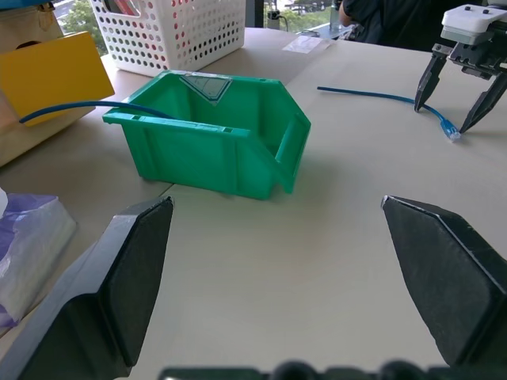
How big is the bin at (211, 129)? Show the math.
Physical size ≈ 19.2 cm
Endpoints: (107, 112), (304, 145)
Apparent size = √((304 - 107)² + (145 - 112)²) = 200 px
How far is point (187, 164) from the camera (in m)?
0.296
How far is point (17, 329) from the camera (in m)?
0.209
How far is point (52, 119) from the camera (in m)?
0.362
